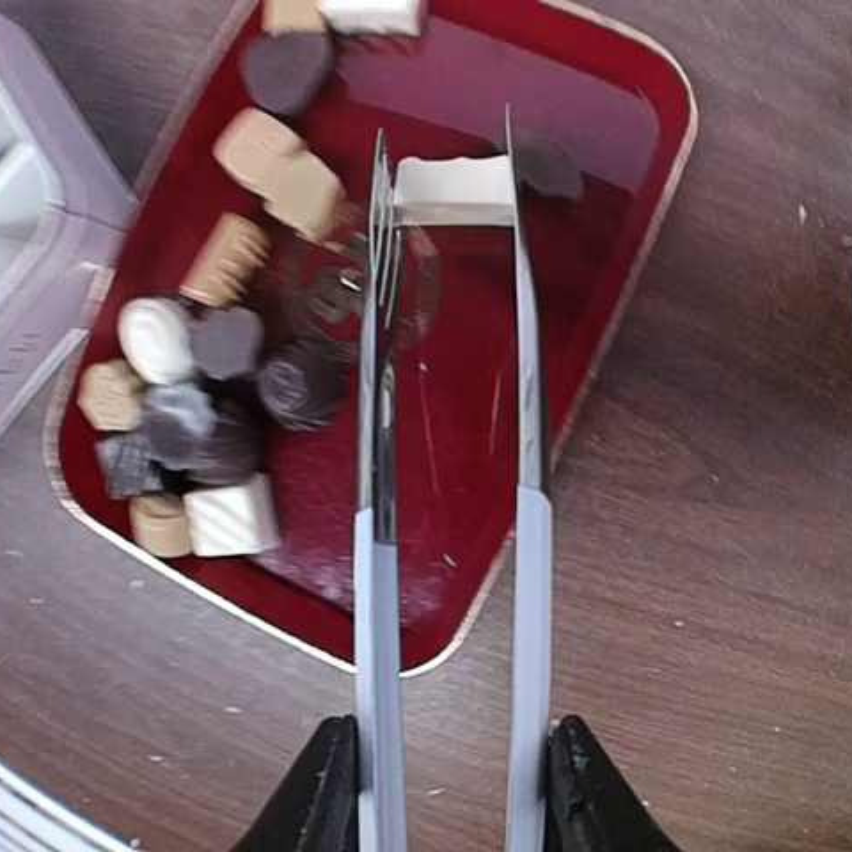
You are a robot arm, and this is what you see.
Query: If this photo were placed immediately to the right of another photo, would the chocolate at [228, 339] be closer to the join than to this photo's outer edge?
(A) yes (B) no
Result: (A)
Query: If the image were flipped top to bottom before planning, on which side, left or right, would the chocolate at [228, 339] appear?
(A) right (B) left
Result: (B)
